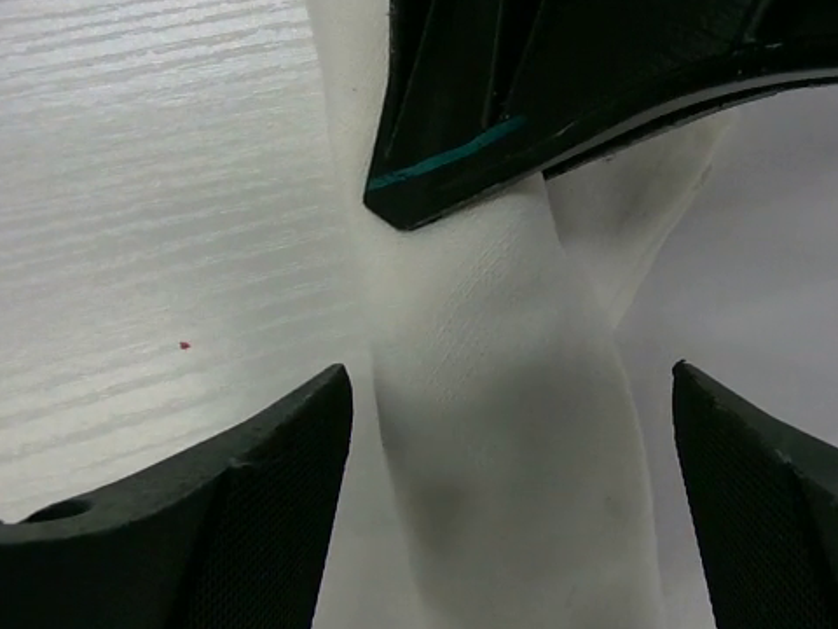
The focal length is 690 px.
The soft white cloth napkin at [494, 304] is located 0.7 in from the end effector's fingertips.
